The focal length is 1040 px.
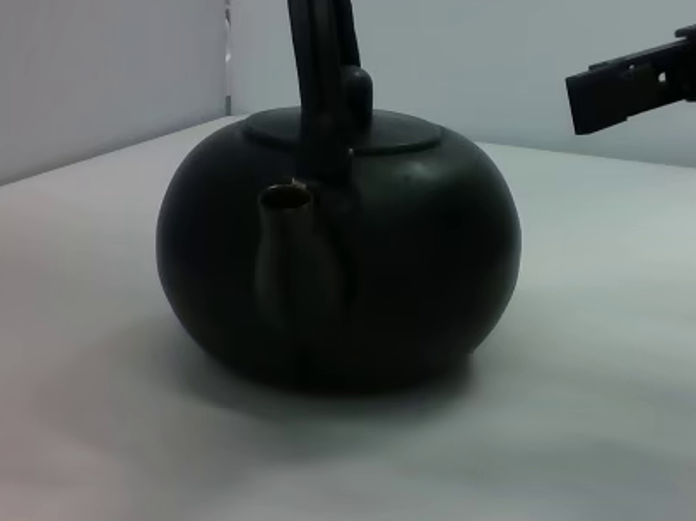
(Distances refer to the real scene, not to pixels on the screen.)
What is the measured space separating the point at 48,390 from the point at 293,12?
0.504 feet

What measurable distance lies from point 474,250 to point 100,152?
16.00 inches

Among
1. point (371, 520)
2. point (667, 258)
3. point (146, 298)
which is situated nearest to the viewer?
point (371, 520)

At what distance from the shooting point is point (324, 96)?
33.3 cm

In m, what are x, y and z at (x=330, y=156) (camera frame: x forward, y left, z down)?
(0.330, 0.005, -0.033)

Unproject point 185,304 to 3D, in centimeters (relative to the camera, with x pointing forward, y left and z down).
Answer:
(36.2, 5.6, 1.5)

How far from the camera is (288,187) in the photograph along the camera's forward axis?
0.284 metres

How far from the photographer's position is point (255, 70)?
2.711ft

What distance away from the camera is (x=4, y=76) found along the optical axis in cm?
60.6

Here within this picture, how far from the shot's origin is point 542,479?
1.039ft

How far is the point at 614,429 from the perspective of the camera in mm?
348

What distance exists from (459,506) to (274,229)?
0.098 meters

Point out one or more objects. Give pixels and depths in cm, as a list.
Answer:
- teapot (336,257): 30.7 cm

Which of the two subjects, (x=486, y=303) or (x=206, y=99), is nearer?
(x=486, y=303)

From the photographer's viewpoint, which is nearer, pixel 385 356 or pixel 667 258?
pixel 385 356

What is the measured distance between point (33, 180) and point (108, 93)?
97 millimetres

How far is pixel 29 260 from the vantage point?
49.4 centimetres

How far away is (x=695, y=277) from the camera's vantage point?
0.497 m
